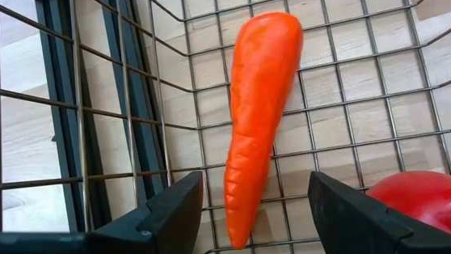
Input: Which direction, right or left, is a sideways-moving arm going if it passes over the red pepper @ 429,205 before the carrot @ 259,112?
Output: Left
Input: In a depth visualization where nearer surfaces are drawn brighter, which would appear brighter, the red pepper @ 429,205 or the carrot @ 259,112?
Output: The red pepper
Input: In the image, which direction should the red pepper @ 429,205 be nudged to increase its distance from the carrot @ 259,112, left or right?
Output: Right
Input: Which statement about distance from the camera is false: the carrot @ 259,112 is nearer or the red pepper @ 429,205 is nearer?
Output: The carrot is nearer
